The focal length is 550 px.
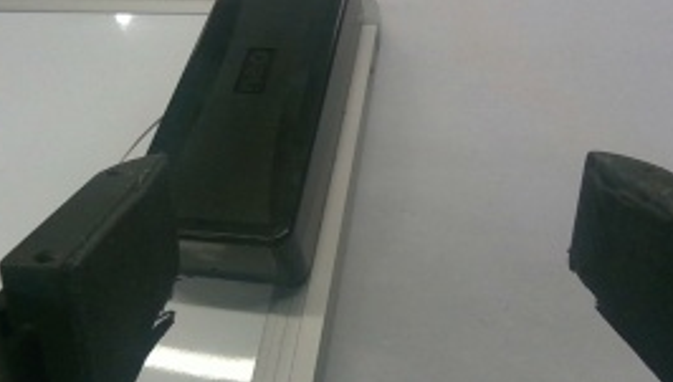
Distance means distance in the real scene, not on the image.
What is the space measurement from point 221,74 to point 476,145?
0.09 m

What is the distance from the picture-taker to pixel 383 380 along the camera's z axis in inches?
5.91

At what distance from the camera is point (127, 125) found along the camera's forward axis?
0.21 meters

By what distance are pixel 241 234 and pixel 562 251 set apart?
0.10m

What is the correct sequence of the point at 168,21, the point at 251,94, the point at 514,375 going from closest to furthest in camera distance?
1. the point at 514,375
2. the point at 251,94
3. the point at 168,21

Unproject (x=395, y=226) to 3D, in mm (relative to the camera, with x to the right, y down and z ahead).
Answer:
(19, 12, 179)

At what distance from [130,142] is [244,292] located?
7.9 centimetres

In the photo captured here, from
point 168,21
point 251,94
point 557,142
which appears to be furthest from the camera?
point 168,21

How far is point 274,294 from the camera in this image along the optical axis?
160 millimetres

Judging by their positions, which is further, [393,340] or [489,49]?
[489,49]

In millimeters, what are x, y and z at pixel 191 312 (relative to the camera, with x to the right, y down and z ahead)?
(-43, 36, 162)

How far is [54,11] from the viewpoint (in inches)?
9.92

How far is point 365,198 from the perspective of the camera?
0.19 meters

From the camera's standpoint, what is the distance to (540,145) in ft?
0.64

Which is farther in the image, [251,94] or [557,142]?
[557,142]

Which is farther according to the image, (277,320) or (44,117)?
(44,117)

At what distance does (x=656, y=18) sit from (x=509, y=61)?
68 mm

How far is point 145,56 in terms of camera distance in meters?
0.23

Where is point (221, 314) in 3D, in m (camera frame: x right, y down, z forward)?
(-0.034, 0.036, 0.160)

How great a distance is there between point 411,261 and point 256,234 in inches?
2.12

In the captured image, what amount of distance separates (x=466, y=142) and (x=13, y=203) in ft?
0.53

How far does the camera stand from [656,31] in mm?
224

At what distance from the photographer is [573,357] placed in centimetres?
15.0
